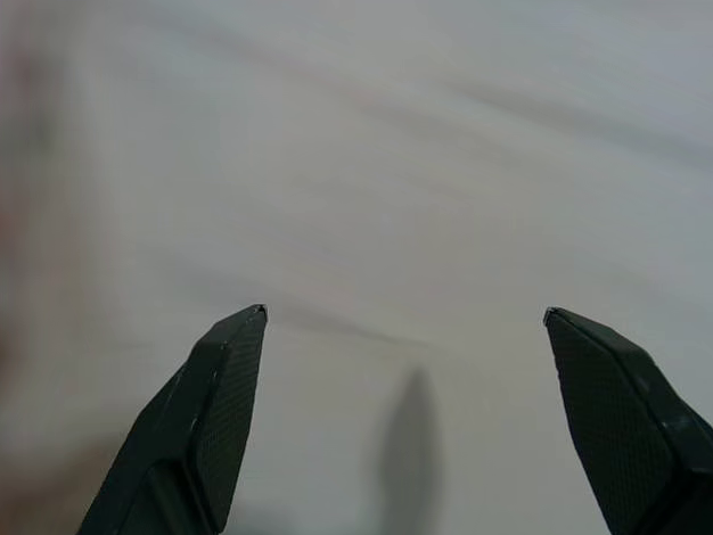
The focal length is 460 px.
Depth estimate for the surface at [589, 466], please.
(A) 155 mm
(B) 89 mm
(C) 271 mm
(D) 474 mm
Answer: B
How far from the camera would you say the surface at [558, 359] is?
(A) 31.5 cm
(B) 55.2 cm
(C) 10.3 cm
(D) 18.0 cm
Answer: C
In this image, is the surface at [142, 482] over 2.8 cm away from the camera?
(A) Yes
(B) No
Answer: A
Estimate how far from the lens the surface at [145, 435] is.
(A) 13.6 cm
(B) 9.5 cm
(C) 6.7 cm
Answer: C
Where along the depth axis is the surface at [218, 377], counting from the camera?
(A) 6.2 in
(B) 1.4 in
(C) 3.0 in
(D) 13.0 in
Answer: C
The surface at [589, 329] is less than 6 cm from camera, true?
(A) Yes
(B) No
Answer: B
